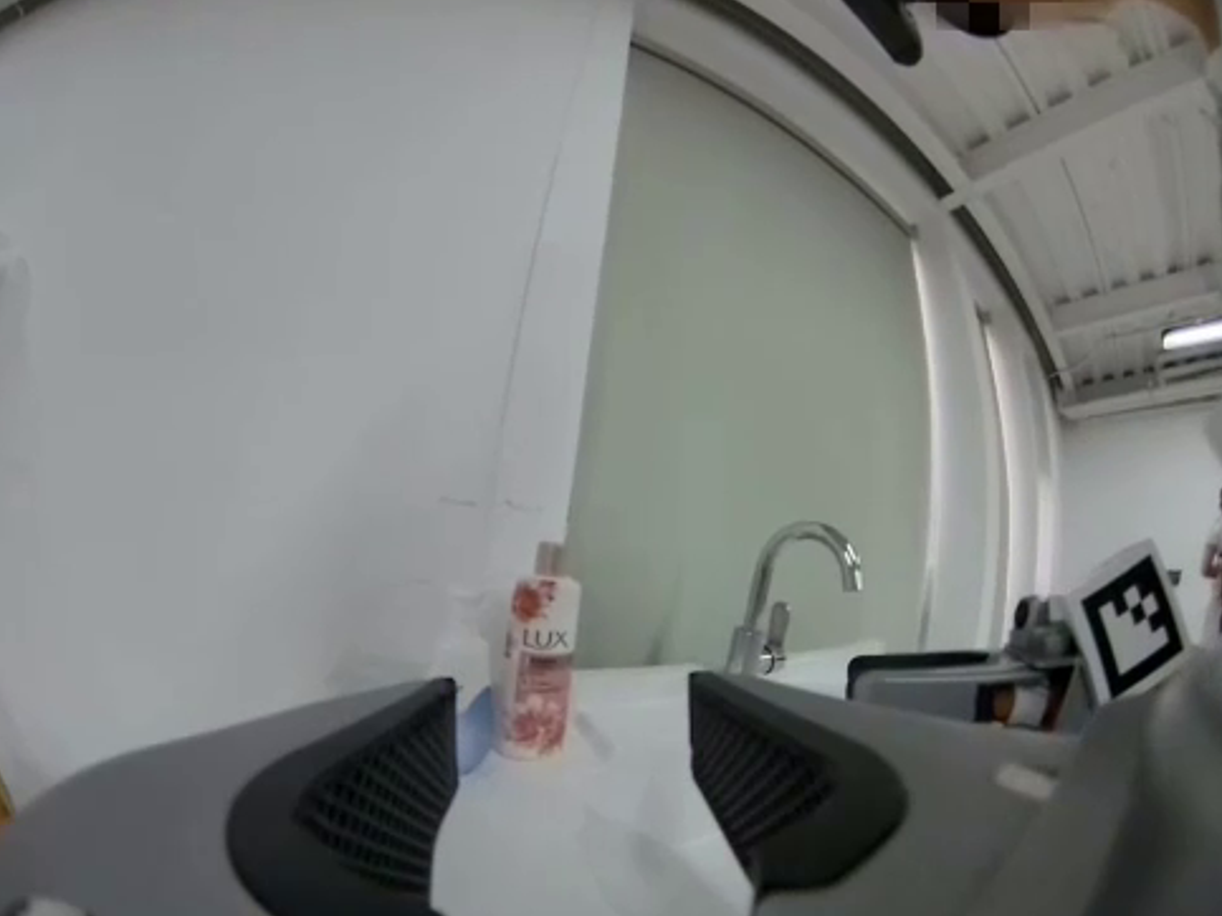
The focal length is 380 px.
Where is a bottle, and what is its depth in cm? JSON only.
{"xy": [537, 687], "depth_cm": 33.2}
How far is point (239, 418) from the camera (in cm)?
34.0
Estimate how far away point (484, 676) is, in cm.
29.2
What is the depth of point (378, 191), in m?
0.392
